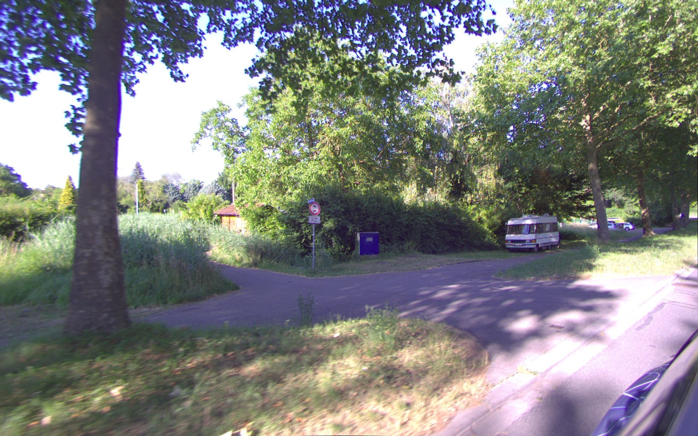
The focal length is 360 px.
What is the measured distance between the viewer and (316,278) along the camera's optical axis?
1418cm

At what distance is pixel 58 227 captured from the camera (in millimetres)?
15672

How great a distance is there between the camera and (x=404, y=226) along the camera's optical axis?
2192 cm

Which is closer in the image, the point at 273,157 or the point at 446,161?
the point at 273,157

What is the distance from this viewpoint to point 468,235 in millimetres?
27453

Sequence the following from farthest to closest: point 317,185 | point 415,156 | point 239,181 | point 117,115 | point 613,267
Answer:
point 415,156 > point 239,181 > point 317,185 > point 613,267 > point 117,115

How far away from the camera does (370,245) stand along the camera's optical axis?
18.9 meters

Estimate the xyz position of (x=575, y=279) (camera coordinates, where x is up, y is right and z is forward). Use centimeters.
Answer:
(-166, 609, 951)

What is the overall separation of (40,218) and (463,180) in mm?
27672

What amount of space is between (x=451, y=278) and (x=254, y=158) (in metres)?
12.2

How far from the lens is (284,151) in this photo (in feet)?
80.9

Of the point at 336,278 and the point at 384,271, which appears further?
the point at 384,271

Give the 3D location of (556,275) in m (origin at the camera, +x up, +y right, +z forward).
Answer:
(-1.73, 6.21, 10.56)

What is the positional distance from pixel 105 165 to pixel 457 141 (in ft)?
83.2

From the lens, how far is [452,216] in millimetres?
25806

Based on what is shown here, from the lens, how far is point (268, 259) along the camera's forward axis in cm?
1876

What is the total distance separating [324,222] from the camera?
18181mm

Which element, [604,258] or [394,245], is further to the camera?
[394,245]

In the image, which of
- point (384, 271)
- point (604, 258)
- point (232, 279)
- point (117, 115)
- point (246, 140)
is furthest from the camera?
point (246, 140)

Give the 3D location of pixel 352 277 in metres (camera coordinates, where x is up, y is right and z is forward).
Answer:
(-2.38, 0.32, 14.13)

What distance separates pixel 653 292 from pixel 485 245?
862 inches

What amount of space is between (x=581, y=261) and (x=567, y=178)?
90.1 ft

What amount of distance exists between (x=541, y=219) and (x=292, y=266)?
19072 millimetres
